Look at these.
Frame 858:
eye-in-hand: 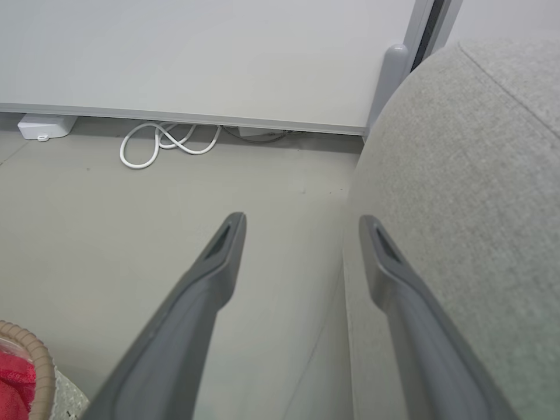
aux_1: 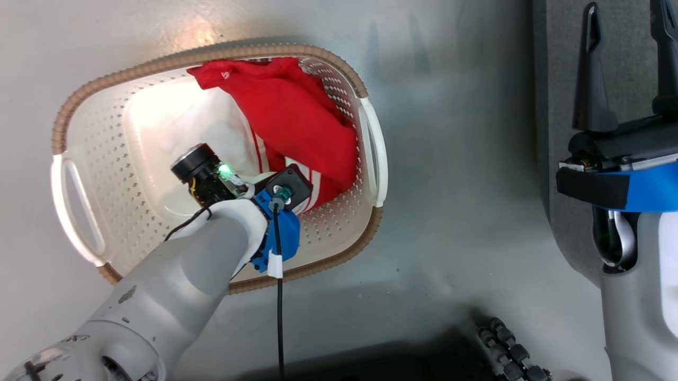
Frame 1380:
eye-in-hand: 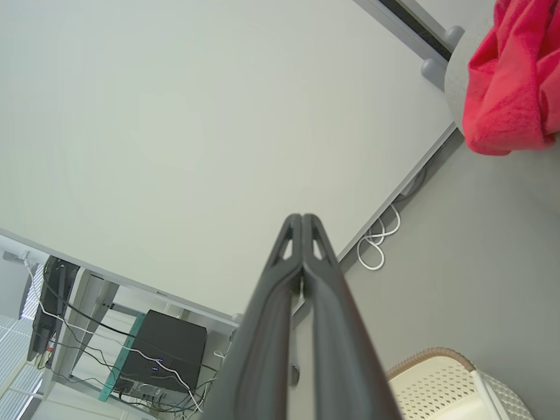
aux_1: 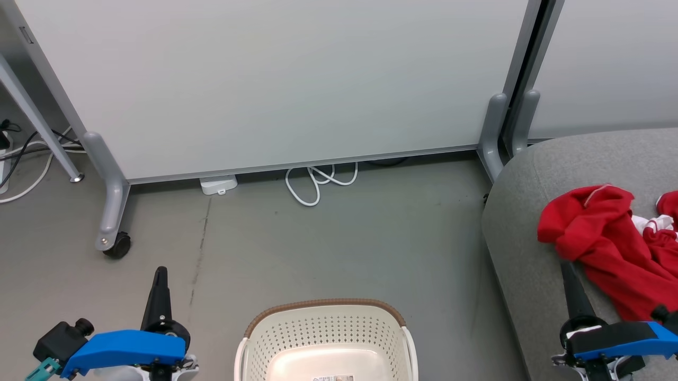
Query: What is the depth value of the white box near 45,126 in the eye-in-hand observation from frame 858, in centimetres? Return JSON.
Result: {"answer_cm": 63}
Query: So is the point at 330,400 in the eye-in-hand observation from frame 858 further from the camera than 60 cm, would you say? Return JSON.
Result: {"answer": false}
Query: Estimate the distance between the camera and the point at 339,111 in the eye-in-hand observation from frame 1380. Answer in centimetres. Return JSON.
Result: {"answer_cm": 66}
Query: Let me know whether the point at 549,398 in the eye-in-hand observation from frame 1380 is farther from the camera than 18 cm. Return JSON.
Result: {"answer": true}
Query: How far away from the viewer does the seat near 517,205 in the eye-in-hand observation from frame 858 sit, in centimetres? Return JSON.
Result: {"answer_cm": 9}
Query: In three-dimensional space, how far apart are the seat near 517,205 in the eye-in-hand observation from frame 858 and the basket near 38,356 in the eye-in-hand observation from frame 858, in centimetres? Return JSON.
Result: {"answer_cm": 30}
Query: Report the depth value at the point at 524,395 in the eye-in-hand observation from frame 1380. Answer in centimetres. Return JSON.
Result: {"answer_cm": 38}
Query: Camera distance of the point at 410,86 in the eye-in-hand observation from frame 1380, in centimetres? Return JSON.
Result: {"answer_cm": 63}
